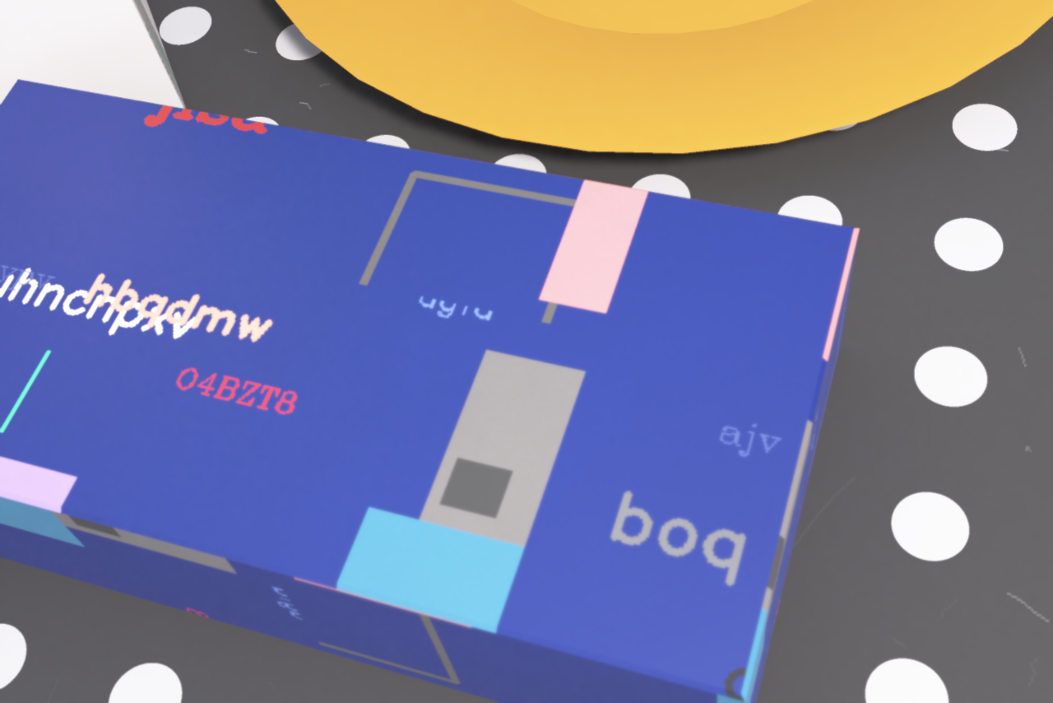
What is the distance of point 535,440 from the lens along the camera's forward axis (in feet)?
0.703

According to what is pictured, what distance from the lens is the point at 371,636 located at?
0.221 meters

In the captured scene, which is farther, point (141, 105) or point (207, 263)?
point (141, 105)

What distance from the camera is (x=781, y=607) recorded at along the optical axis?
0.770 feet

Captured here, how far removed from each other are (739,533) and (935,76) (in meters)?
0.126

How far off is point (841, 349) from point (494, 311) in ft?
0.250

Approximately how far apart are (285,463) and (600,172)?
0.112 metres

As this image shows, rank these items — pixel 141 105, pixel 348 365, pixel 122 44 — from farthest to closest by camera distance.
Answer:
pixel 122 44, pixel 141 105, pixel 348 365

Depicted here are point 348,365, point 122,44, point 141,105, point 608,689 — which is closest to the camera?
point 608,689

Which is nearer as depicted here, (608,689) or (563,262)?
(608,689)

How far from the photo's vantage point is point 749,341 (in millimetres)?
220

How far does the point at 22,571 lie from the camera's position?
0.256 meters

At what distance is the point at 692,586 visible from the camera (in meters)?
0.198

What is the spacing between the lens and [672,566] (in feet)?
0.656

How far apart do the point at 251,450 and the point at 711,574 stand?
3.10 inches

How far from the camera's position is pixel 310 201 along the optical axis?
248 millimetres

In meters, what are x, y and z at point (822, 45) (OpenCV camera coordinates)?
(0.066, -0.068, 0.293)

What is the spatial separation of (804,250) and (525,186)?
0.053 m

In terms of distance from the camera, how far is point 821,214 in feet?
0.921

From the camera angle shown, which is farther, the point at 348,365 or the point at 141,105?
the point at 141,105

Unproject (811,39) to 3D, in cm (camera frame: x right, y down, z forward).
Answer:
(6.4, -7.0, 29.5)

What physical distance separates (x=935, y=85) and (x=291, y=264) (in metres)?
0.139

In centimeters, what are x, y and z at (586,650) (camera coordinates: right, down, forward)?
(0.9, 4.4, 19.4)
